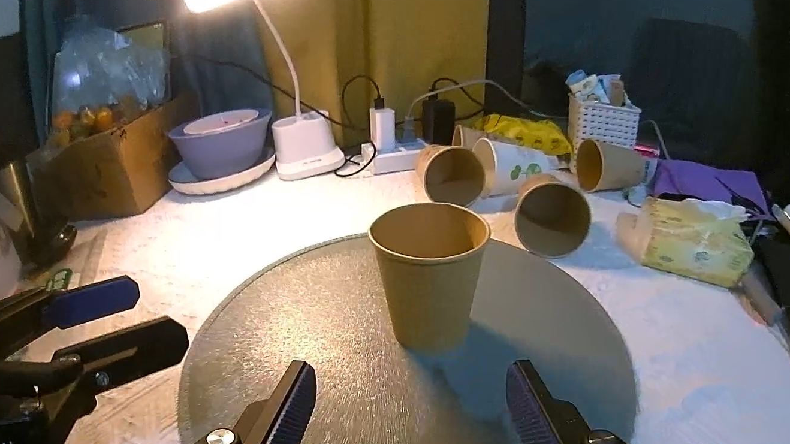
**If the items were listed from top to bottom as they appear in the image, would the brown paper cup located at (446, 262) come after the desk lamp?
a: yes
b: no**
a

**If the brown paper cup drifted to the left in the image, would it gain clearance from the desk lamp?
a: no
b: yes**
a

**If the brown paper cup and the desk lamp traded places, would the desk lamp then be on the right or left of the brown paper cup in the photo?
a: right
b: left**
a

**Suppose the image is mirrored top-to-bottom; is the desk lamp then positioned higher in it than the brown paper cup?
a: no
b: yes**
a

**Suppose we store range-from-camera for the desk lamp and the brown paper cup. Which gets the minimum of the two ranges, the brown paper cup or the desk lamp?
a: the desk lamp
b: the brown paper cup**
b

